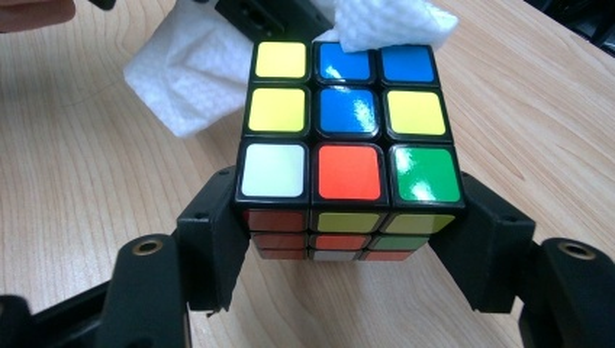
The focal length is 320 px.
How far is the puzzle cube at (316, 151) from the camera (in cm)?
7.9
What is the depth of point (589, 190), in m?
0.192
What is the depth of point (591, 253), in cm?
6.2
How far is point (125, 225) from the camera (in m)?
0.153
